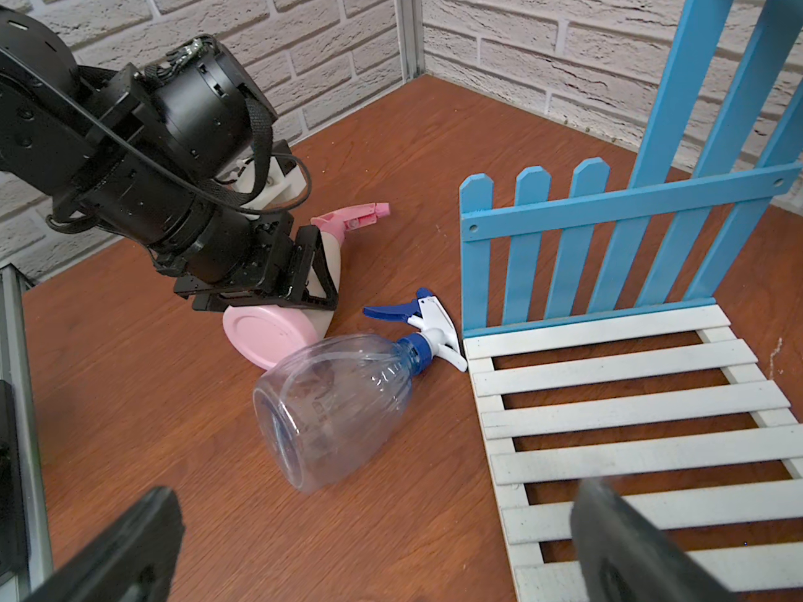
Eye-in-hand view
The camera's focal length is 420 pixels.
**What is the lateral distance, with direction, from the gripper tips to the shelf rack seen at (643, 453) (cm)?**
right 18.7

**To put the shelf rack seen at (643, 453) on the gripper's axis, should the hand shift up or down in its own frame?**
down

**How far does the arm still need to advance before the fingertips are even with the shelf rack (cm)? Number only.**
15.2

